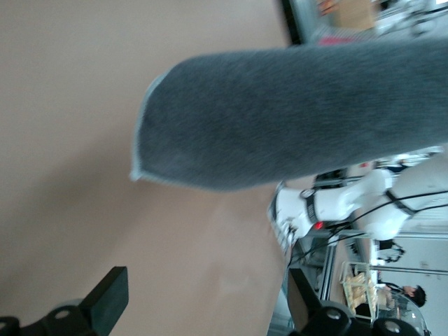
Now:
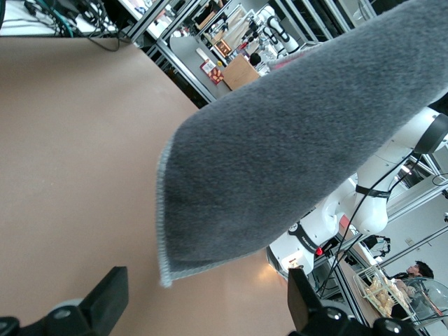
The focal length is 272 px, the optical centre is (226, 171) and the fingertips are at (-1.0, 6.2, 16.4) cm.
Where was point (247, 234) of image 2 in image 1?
[201, 175]
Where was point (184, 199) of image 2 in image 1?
[152, 125]
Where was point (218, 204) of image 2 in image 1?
[176, 141]
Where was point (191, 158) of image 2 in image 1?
[169, 95]
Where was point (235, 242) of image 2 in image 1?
[190, 175]
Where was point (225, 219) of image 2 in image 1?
[180, 154]
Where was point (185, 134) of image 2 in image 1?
[175, 73]
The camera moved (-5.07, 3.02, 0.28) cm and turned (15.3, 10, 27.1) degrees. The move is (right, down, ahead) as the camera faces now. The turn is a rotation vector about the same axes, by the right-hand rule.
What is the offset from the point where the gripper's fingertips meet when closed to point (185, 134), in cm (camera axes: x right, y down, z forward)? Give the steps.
In image 1: (175, 73)
Lens distortion: small
Without the rotation = (175, 73) rotated by (-15.3, -10, -27.1) degrees = (105, 189)
Disparity in x = 105 - 185 = -80 px
Pixels from centre = 105 - 226 = -121 px
Depth = (focal length · move right - pixels from centre · move ahead) / disparity = (272 · (-5.07) - (-121) · 0.28) / (-80) = (-1379.04 - (-33.88)) / (-80) = -1345.16 / (-80) = 16.8 cm
Right of the camera = (x - centre x) · depth / focal length = (185 - 226) · 16.8 / 272 = -2.5 cm
Down from the camera = (y - centre y) · depth / focal length = (134 - 171) · 16.8 / 272 = -2.3 cm
Offset = (right, down, depth) - fingertips = (-2.5, -2.3, 16.8) - (-1.0, 6.2, 16.4) = (-1.5, -8.5, 0.4) cm
Would closing now pinch that exact spot? no
